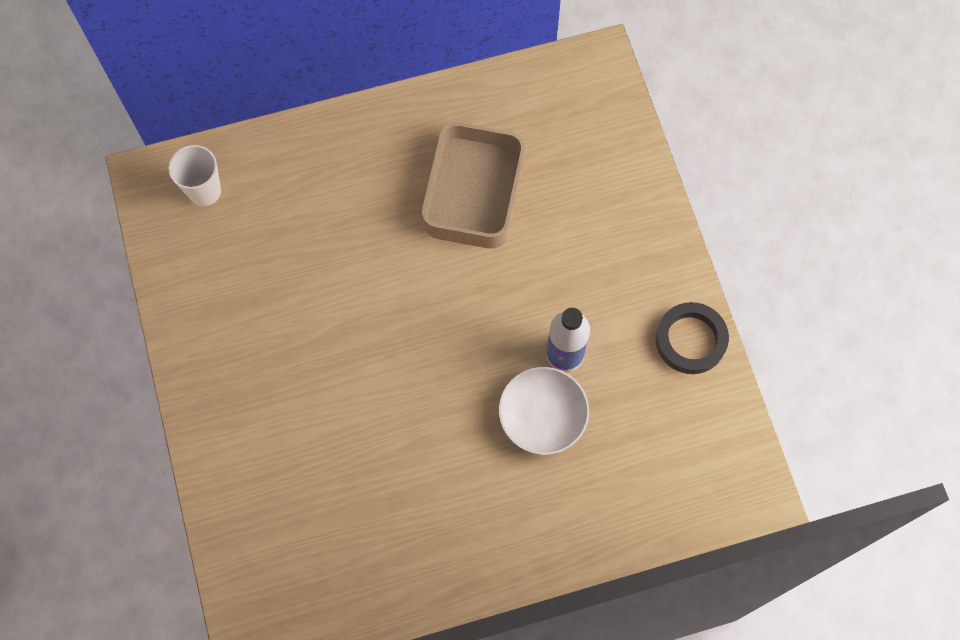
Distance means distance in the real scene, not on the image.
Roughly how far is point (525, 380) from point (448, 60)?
1.04 meters

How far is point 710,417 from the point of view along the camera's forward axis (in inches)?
77.48

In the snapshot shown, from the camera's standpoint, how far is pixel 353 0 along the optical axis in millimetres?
2462

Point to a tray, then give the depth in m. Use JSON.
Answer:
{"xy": [473, 185], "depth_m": 2.093}

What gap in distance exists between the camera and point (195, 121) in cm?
270.7

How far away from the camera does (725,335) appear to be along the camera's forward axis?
1986 millimetres

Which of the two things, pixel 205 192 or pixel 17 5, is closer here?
pixel 205 192

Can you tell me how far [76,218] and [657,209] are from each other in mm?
1470

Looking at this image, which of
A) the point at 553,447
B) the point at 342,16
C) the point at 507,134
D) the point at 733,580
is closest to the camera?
the point at 733,580

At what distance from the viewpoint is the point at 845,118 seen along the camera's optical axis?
3.00 m

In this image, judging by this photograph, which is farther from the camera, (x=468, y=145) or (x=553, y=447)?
(x=468, y=145)

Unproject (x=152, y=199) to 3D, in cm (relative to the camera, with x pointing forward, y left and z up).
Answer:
(209.0, 53.1, 19.5)

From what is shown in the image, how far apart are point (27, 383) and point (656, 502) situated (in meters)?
1.53

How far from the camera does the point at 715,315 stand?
2.00 meters

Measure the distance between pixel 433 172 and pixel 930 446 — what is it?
134.4 centimetres

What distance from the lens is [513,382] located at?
195.5cm

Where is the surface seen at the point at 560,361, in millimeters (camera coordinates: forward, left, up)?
(1944, -121, -63)

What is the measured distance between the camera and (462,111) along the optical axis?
7.021 ft
